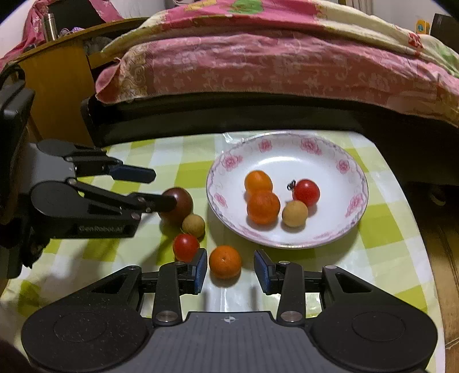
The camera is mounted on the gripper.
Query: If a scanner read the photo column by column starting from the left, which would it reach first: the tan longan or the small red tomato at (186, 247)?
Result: the small red tomato
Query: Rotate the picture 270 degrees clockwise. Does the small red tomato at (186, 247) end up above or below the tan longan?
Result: below
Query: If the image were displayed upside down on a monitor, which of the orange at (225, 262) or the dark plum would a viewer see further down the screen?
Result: the dark plum
